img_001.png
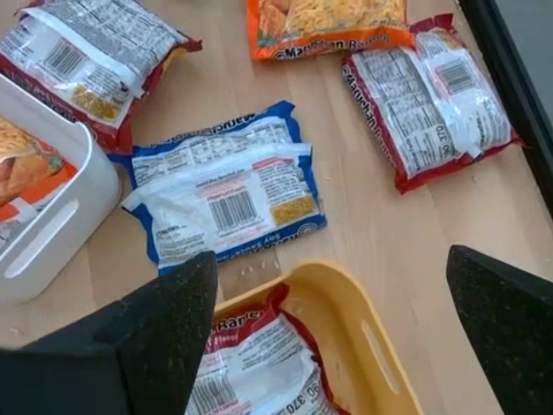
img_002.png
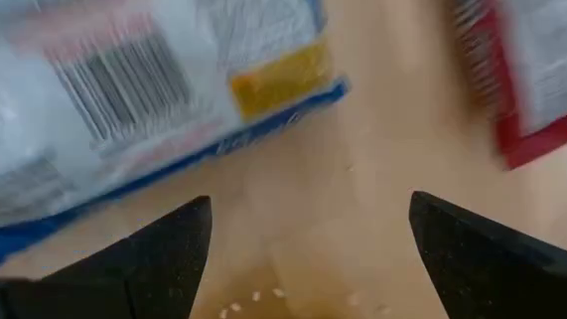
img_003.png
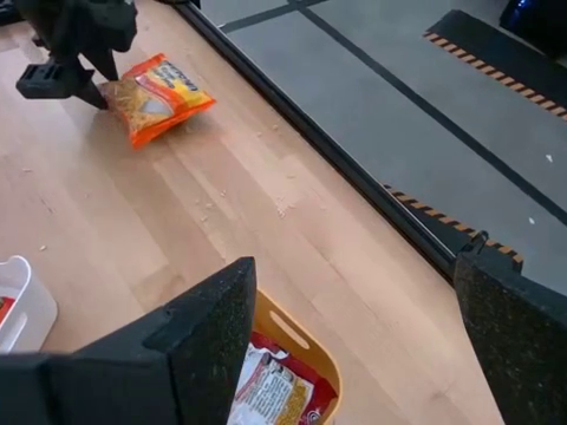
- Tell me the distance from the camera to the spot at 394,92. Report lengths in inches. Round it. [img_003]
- ~76 in.
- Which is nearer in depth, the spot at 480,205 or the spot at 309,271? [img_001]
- The spot at 309,271.
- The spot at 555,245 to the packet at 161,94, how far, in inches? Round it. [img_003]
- ~66 in.
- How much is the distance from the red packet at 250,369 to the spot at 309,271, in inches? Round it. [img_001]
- ~3 in.
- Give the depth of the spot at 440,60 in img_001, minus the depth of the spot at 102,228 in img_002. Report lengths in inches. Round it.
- 7 in.
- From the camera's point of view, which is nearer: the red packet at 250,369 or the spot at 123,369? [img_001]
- The spot at 123,369.
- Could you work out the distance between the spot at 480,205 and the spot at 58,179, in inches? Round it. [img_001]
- ~13 in.
